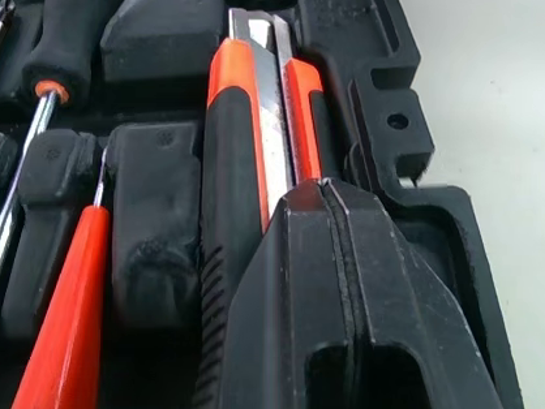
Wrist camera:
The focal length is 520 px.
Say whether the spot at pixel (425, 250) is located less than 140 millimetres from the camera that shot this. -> yep
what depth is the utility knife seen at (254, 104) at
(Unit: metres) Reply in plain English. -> In camera coordinates, the utility knife seen at (254, 104) has a depth of 0.122 metres.
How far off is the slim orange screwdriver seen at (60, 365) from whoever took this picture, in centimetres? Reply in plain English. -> Seen from the camera, the slim orange screwdriver seen at (60, 365) lies at a depth of 9.0 centimetres.
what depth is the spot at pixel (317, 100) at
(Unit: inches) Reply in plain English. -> The spot at pixel (317, 100) appears at a camera distance of 5.1 inches.
